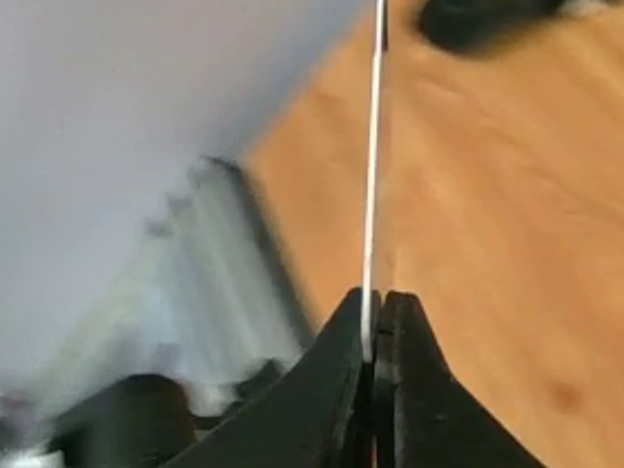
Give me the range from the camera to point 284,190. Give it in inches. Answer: 27.3 inches.
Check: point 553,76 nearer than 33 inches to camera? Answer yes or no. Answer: Yes.
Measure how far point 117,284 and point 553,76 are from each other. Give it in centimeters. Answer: 44.0 centimeters.
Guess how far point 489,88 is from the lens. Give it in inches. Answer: 22.3 inches.
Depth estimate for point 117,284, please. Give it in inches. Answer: 32.6 inches.
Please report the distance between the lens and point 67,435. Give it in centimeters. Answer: 49.6 centimeters.
